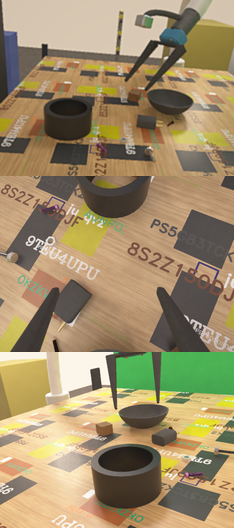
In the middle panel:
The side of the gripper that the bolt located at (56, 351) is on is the left.
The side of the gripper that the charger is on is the left.
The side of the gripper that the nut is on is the left.
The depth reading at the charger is eighteen centimetres.
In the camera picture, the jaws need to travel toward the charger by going down.
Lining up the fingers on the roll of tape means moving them one centimetre right and five centimetres up.
